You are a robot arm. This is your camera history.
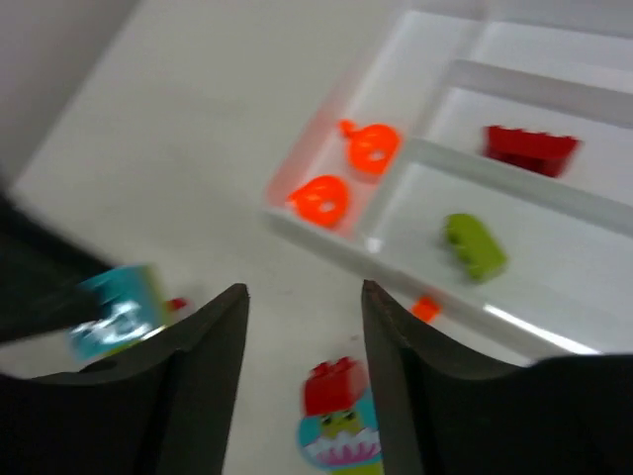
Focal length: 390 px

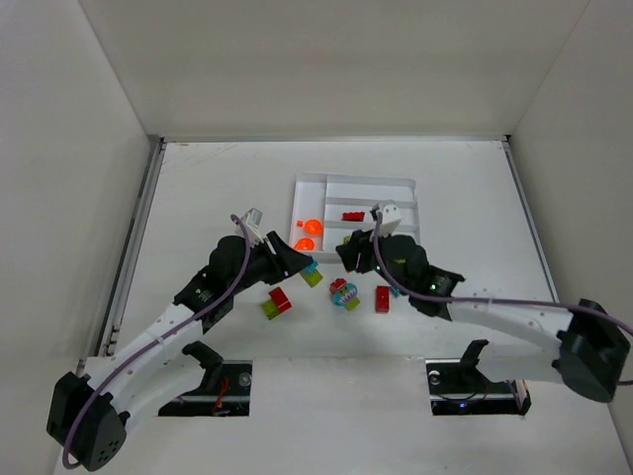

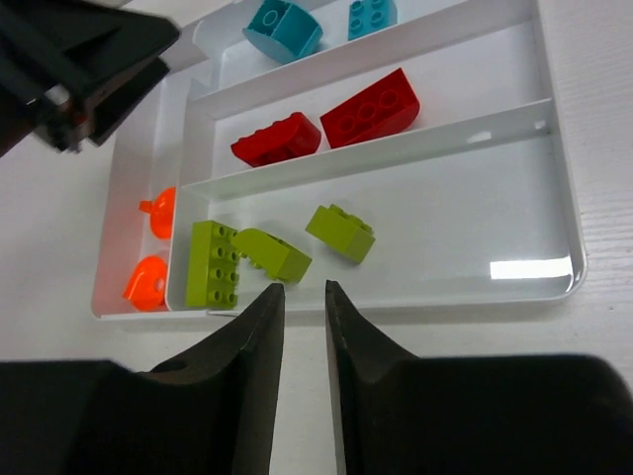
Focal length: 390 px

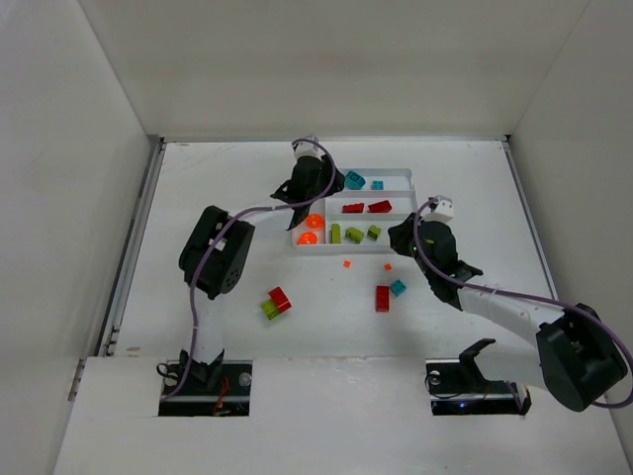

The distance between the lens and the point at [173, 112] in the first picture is 47.1 centimeters.
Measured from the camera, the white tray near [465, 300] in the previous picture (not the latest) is 22.5 centimeters away.
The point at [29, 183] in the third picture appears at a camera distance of 51.6 centimeters.
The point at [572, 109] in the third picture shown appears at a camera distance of 22.1 centimeters.
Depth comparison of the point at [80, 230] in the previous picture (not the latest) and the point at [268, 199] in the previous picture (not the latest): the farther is the point at [80, 230] in the previous picture (not the latest).
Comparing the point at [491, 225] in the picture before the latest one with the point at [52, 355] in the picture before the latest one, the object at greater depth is the point at [52, 355] in the picture before the latest one.
